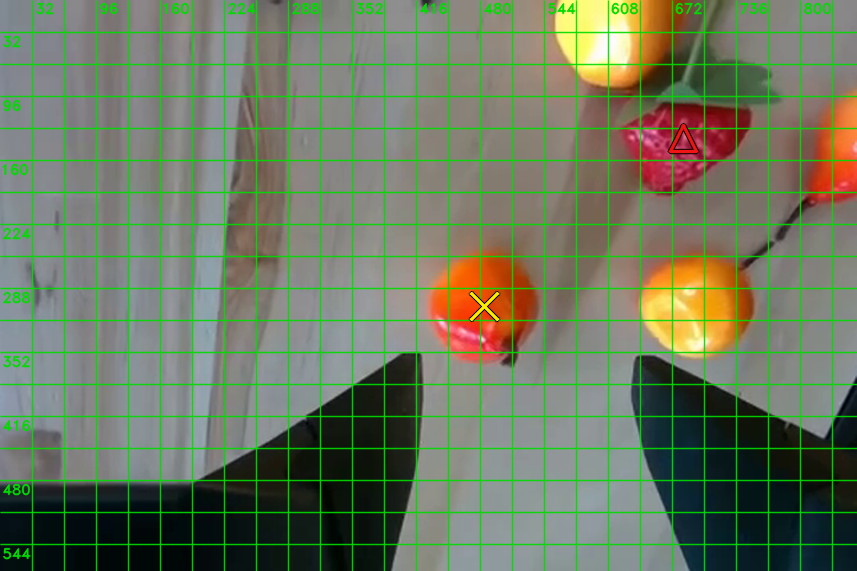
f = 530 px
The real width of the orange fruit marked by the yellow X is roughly 3.1 centimeters.
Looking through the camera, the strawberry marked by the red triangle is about 13.4 centimeters away.
